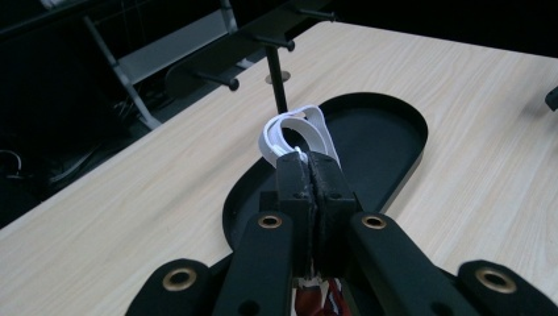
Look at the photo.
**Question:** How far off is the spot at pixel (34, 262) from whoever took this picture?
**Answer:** ~13.8 in.

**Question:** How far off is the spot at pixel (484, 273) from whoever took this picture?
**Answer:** ~2.2 in.

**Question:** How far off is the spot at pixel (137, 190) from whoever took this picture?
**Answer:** ~16.0 in.

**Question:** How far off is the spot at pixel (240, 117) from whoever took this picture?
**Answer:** ~19.1 in.

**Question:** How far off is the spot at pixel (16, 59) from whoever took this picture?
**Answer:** ~43.9 in.

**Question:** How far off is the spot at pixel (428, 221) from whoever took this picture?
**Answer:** ~11.9 in.

